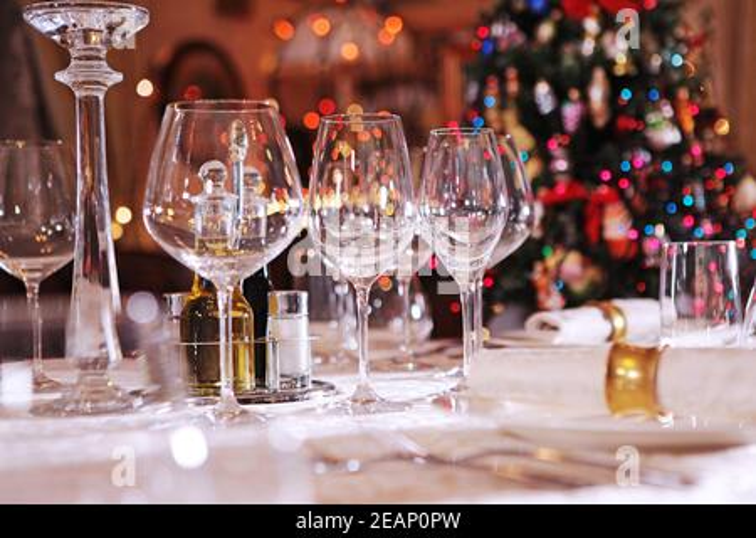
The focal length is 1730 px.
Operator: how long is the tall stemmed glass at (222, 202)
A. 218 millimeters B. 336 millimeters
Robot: A
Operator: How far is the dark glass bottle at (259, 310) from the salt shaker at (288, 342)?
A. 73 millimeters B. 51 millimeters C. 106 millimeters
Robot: B
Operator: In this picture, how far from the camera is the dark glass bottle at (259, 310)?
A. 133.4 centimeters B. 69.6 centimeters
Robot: A
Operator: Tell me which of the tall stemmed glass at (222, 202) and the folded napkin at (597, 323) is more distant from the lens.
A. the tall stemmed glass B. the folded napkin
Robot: B
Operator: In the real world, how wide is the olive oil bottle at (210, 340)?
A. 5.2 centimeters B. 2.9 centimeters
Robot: A
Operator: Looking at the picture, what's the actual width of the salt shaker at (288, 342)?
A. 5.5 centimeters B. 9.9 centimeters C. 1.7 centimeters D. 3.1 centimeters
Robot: D
